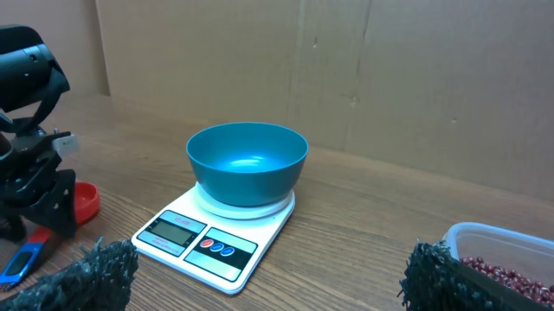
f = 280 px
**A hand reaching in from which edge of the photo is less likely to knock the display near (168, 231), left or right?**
right

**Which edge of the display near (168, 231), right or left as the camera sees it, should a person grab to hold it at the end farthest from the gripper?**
left

